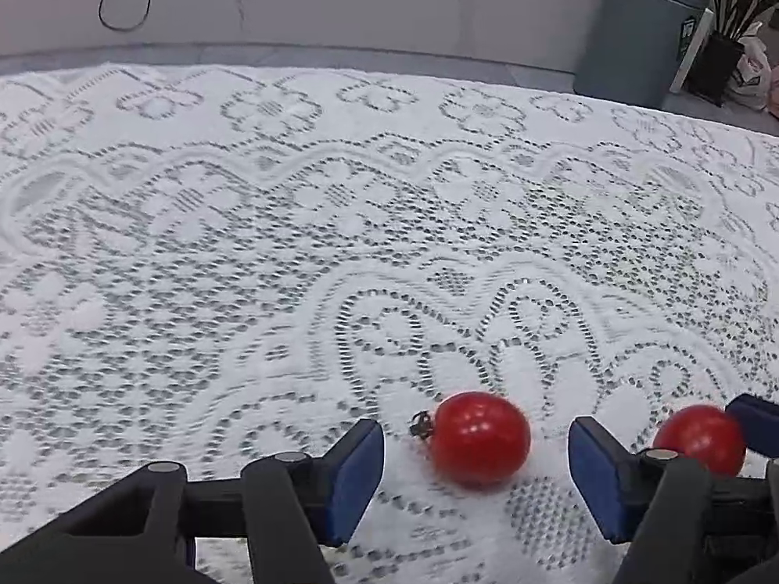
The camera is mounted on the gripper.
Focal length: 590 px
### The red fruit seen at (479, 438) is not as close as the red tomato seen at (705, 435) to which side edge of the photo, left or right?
Right

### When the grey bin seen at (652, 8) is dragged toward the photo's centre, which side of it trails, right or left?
Right

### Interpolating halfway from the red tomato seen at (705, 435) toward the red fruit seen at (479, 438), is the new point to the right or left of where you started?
Left

